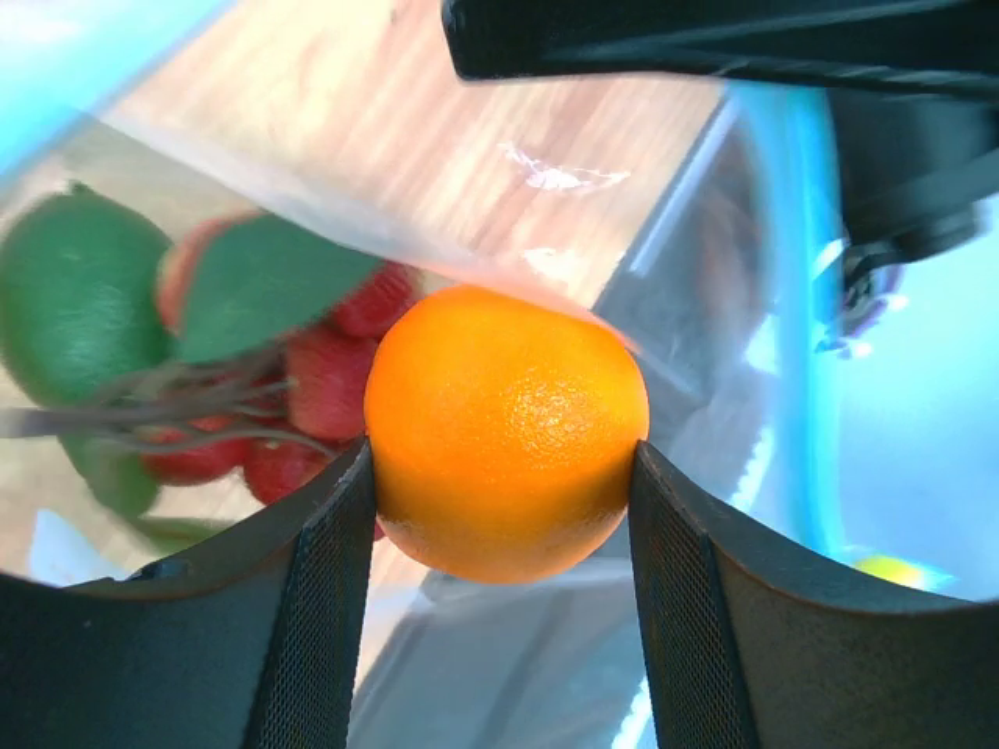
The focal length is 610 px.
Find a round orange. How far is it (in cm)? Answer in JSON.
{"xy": [506, 433], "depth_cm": 12.0}
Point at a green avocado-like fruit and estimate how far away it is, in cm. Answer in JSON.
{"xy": [71, 297], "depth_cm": 20.0}
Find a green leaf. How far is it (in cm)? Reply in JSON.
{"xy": [258, 281], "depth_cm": 15.8}
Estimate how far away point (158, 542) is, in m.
0.252
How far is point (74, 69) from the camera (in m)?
0.256
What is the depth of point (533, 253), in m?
0.314
